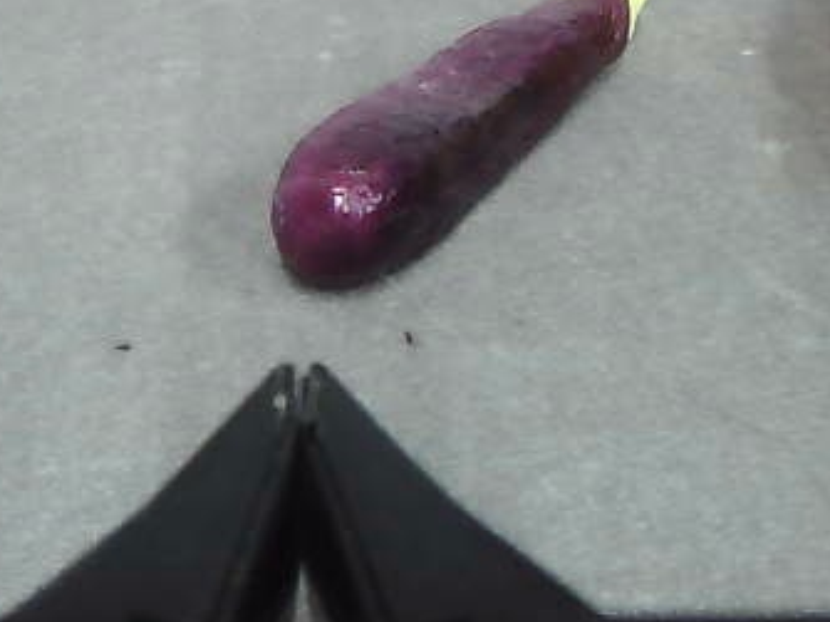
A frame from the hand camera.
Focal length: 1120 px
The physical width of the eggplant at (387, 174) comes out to 4 centimetres.
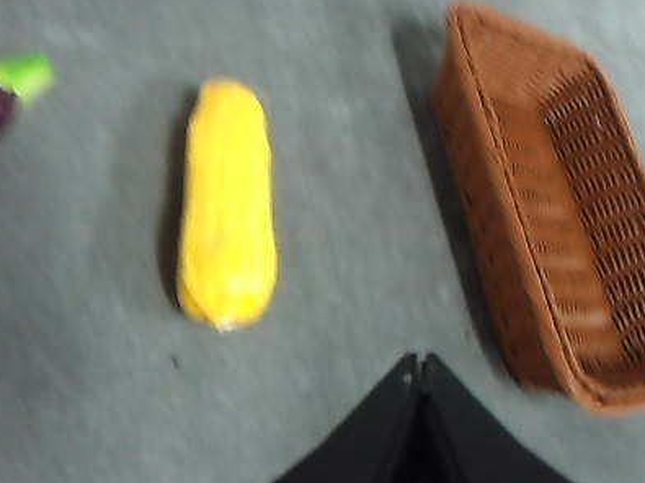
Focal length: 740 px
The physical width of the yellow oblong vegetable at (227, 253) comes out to 4 centimetres.
